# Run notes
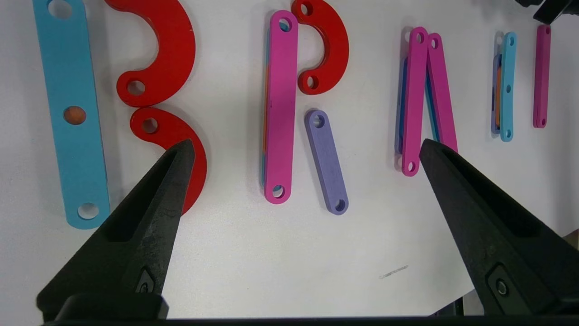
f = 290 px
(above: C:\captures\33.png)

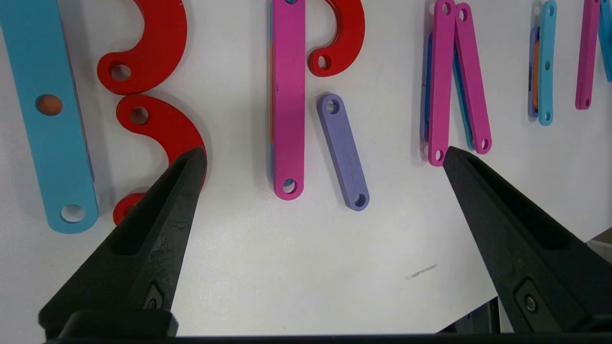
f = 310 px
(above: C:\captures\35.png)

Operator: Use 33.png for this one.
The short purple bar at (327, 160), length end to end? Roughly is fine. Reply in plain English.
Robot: I'd guess 9 cm.
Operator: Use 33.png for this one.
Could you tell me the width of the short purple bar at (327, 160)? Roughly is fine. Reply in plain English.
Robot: roughly 2 cm
